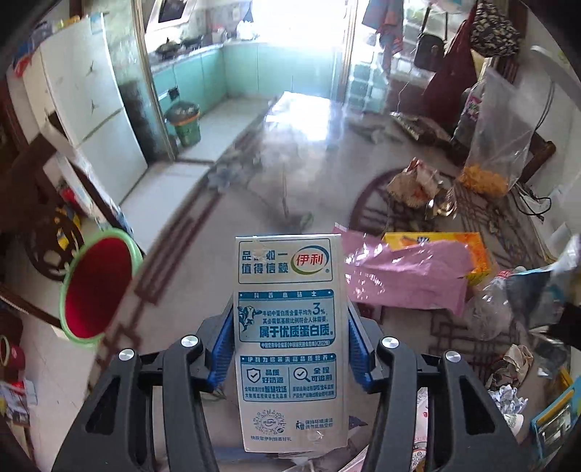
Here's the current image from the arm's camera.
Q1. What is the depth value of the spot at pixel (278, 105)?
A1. 18.6in

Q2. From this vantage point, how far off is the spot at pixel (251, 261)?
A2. 3.9in

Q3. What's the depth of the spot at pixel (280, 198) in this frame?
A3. 11.6in

